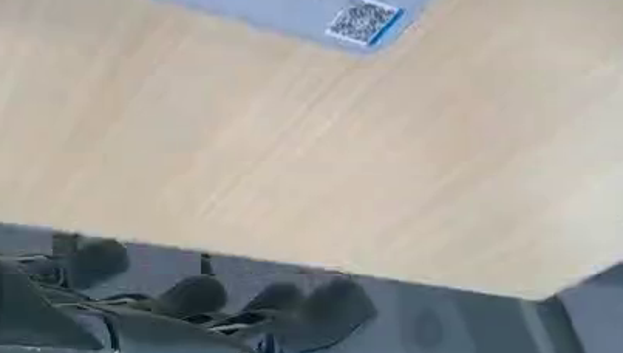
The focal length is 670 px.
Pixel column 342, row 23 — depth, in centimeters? Its depth is about 26.5 centimeters.
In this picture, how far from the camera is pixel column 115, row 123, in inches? It's about 13.0 inches away.
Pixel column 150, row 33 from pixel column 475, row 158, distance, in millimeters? They're about 241 millimeters apart.
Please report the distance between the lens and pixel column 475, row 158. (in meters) I'd estimate 0.444 meters.
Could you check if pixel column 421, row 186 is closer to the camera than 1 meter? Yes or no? Yes.
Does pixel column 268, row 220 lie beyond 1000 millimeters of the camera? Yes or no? No.
